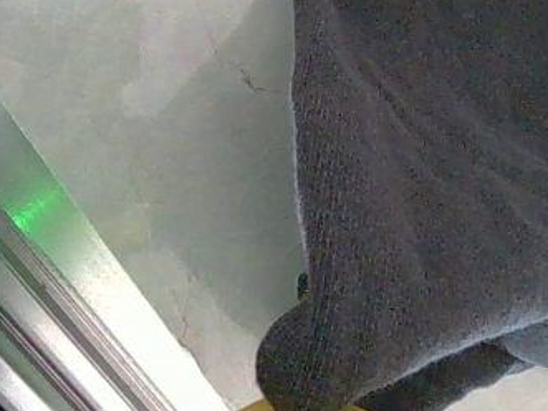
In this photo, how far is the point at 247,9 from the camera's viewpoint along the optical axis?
0.555ft

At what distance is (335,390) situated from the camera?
91 millimetres

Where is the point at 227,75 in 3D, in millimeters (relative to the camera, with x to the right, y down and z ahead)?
(-12, -34, 172)

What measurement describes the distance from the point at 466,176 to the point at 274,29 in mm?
63

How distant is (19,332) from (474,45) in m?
0.15

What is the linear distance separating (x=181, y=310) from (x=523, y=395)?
12.6 centimetres

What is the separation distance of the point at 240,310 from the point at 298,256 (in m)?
0.02

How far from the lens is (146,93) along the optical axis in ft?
0.55

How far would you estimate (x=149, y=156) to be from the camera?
17.2cm

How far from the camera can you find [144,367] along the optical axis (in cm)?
19.6

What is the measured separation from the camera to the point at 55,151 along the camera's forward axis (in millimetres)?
165

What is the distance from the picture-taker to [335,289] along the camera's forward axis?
105mm

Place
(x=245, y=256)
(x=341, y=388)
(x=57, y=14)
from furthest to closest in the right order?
(x=245, y=256), (x=57, y=14), (x=341, y=388)

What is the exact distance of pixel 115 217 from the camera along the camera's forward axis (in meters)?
0.17

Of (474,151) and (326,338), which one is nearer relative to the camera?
(326,338)

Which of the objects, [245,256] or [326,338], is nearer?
[326,338]

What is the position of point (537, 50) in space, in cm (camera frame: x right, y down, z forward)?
(7.7, -4.5, 18.5)

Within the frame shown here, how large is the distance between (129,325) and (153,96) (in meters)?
0.07

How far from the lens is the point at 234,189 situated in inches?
7.07

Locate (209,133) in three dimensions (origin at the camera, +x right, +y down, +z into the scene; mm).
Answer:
(-17, -19, 174)

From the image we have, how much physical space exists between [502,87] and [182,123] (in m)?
0.09

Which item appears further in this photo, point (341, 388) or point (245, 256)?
point (245, 256)

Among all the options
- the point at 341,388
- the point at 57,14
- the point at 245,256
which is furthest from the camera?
the point at 245,256
